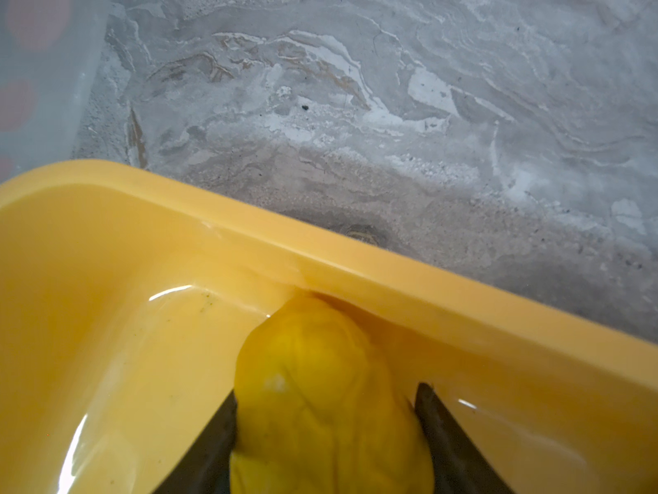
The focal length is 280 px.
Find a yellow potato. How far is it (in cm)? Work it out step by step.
Position in the image: (318, 363)
Edge pixels: (235, 394), (398, 394)
Size in the image = 398 - 235 = 163 px
Actual size ~ 4.4 cm
Depth = focal length * actual size / size in the image = 280 * 4.4 / 163 = 7.6 cm
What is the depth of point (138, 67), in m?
0.196
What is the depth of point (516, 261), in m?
0.127
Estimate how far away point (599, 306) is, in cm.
11.7
